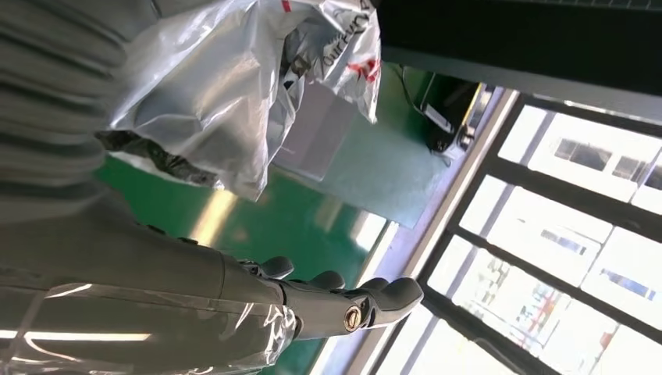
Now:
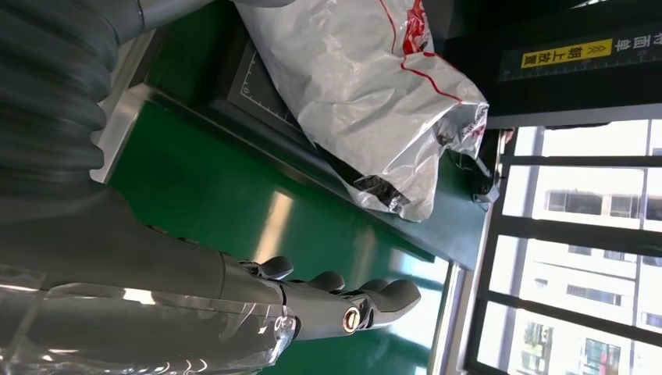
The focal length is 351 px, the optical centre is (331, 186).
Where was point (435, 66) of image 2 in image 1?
out of view
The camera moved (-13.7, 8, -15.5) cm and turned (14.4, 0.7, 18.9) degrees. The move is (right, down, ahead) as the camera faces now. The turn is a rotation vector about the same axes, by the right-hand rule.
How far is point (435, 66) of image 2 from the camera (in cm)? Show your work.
In image 1: out of view, so can't triangulate
Estimated depth: about 28.8 cm
